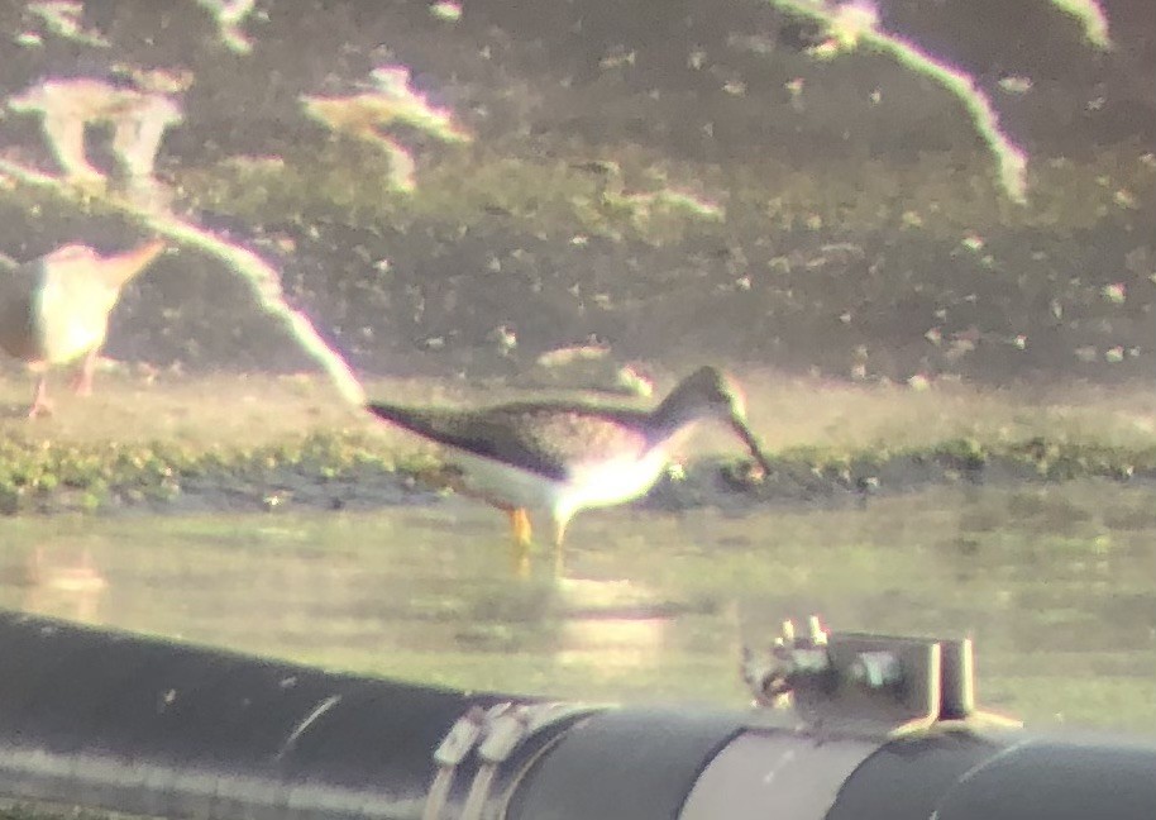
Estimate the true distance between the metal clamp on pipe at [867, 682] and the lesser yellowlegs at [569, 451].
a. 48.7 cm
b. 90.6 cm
a.

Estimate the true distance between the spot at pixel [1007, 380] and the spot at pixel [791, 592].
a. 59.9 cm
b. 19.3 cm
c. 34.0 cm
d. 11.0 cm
b.

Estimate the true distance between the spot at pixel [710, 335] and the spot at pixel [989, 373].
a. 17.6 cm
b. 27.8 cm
a.

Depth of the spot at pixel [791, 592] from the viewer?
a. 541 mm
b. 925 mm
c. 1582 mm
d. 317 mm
c.

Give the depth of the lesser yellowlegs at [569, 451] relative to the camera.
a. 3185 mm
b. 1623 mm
b.

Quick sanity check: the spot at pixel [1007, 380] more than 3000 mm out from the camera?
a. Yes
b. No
b.

